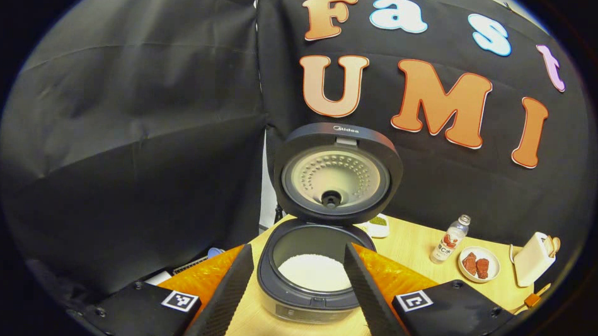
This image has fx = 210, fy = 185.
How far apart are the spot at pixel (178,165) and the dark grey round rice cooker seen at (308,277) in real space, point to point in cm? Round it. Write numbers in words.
sixty-two centimetres
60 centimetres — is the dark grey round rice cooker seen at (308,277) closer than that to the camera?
yep
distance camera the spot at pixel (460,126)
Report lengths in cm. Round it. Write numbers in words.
fifty-two centimetres
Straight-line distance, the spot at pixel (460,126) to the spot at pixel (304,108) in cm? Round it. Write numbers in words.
seventy-one centimetres
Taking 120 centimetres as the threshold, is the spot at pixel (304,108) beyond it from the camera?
nope
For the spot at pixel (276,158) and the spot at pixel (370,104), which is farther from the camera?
the spot at pixel (370,104)
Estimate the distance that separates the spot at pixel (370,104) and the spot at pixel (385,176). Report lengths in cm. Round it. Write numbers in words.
fifty centimetres
